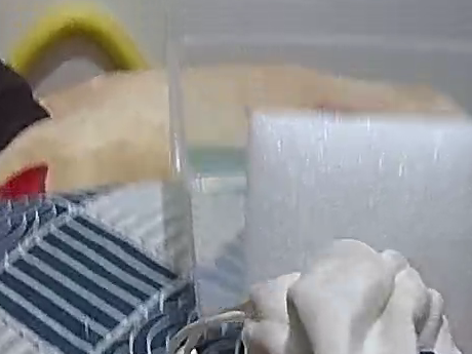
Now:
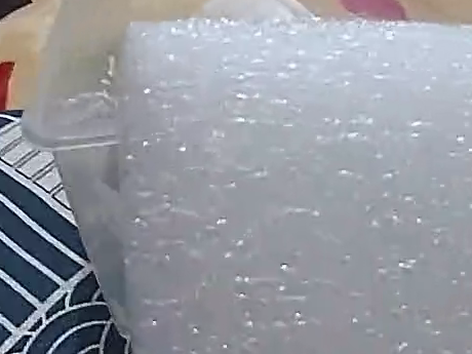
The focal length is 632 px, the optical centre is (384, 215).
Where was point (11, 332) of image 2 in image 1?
[121, 322]
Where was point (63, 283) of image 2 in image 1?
[156, 292]
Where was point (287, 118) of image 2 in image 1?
[333, 162]
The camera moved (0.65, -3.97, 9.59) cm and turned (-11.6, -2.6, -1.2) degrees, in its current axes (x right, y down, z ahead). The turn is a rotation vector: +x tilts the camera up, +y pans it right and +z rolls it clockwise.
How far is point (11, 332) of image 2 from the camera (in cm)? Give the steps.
Match in image 1: (121, 322)
Lens distortion: too large to triangulate
Estimated depth: about 14.7 cm
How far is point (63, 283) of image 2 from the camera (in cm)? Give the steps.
Match in image 1: (156, 292)
Lens distortion: too large to triangulate
Estimated depth: about 16.1 cm
